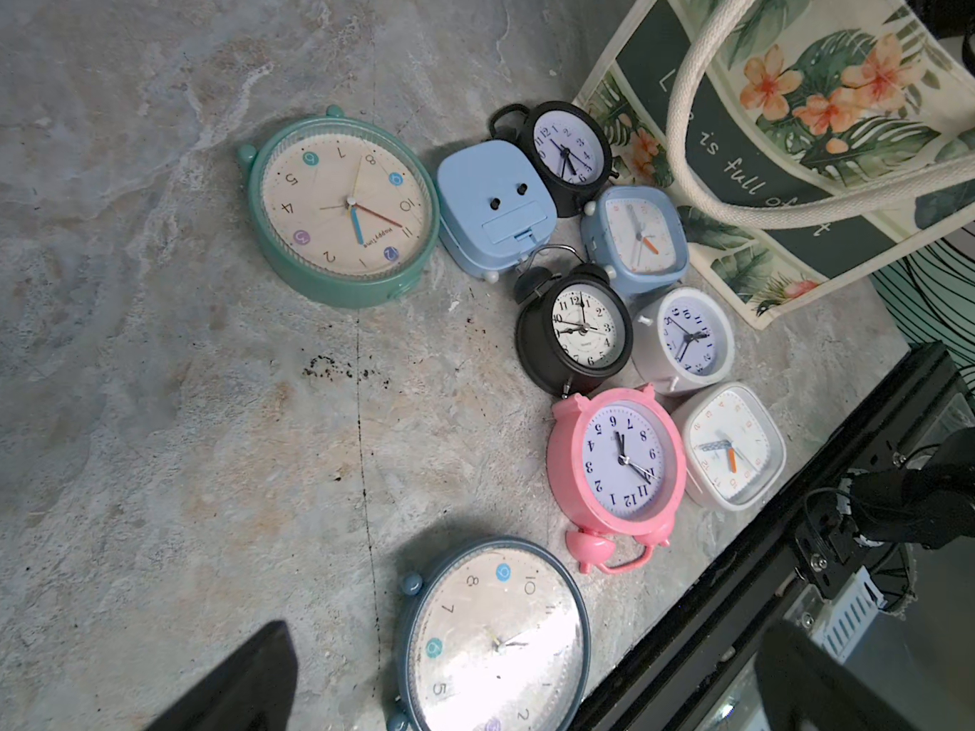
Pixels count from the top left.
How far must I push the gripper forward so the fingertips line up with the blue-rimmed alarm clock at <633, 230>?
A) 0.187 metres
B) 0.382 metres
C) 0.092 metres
B
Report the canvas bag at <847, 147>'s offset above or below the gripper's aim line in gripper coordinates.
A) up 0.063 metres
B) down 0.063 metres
A
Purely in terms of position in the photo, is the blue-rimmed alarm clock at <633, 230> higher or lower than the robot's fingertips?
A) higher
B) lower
A
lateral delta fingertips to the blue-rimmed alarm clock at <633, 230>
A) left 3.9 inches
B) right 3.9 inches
B
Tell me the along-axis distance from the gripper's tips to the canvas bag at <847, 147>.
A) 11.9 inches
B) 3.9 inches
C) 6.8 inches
A
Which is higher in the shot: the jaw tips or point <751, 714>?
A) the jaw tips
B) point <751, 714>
A
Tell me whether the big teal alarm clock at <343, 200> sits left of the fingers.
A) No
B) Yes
B
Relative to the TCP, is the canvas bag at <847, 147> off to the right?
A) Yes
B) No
A
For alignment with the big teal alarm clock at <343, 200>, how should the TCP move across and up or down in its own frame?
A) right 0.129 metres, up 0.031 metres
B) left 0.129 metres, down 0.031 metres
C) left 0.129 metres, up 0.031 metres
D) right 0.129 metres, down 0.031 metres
C
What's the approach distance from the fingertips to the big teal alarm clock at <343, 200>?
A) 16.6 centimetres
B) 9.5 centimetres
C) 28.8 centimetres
C
